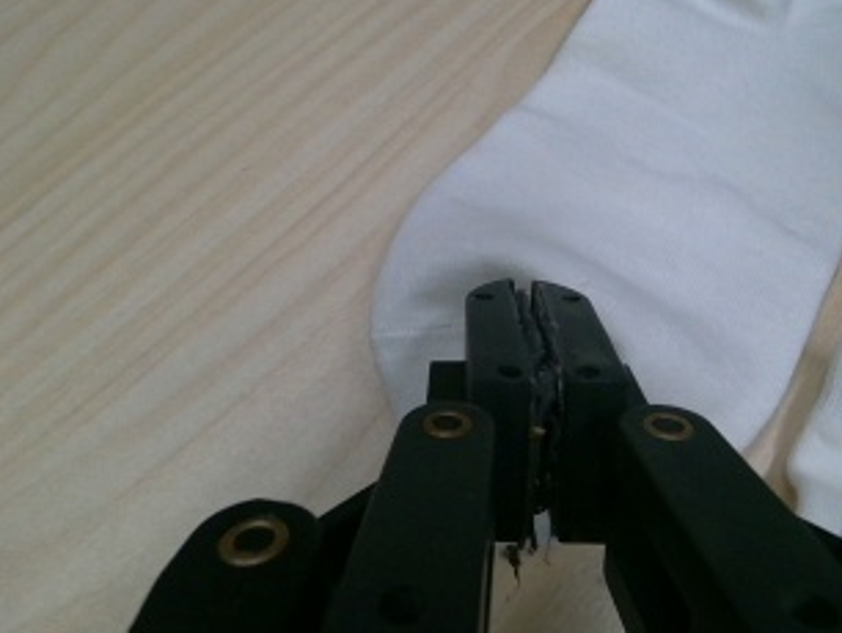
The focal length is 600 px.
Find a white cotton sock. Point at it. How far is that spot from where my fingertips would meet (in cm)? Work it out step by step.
Where the fingertips would meet: pixel (524, 342), depth: about 11.4 cm
White cotton sock: pixel (664, 185), depth: about 12.3 cm
Ahead = object depth - fingertip depth = 12.3 - 11.4 = 0.9 cm
Right of the fingertips: about 3.0 cm
Down from the fingertips: about -3.2 cm
Distance = sqrt(ahead^2 + right^2 + down^2) = sqrt(0.9^2 + 3.0^2 + (-3.2)^2) = 4.5 cm
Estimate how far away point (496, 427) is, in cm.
7.6
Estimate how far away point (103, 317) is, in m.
0.125
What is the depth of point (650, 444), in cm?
6.7
